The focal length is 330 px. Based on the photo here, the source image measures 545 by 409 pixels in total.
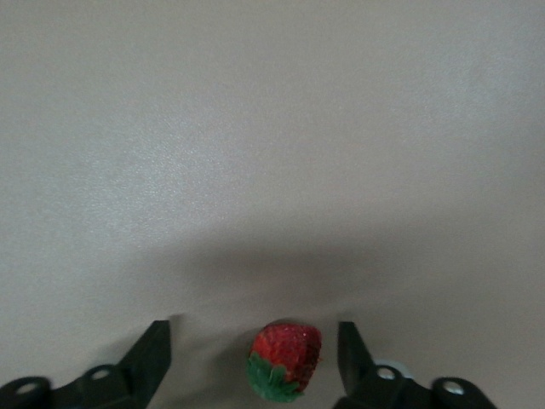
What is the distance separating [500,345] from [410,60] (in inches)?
6.36

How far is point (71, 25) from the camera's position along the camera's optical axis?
0.505 ft

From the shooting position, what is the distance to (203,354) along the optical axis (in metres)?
0.156

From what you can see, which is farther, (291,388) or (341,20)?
(341,20)

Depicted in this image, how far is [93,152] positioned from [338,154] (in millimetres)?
118

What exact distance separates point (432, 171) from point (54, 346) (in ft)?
0.666

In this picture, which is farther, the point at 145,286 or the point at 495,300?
the point at 495,300

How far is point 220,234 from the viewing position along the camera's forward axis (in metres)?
0.159

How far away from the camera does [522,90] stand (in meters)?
0.184

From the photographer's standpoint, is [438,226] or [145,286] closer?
[145,286]

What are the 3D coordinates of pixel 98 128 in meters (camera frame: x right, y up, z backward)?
(-0.083, 0.038, -0.154)

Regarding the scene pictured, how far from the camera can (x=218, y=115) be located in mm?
161

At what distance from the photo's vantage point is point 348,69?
17.1 cm

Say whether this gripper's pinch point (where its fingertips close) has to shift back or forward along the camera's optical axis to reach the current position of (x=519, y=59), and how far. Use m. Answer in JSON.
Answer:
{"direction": "forward", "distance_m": 0.020}

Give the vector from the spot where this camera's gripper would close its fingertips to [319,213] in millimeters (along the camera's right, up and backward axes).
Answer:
(33, 60, -2)

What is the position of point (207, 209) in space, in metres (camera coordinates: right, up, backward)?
(-0.033, 0.000, -0.159)

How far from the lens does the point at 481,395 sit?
96 mm

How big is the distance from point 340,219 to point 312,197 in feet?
0.060

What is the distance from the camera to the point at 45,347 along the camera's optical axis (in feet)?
0.483

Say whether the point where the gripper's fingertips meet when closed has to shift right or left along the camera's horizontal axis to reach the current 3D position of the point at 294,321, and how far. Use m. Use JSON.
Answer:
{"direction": "right", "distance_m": 0.020}

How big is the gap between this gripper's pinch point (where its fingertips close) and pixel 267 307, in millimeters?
16

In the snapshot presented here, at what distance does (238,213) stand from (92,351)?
92 mm

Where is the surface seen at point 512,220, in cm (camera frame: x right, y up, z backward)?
(13.1, -0.7, -18.1)

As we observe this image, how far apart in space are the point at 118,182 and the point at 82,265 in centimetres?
4.1

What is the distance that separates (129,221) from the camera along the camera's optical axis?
15.4 cm
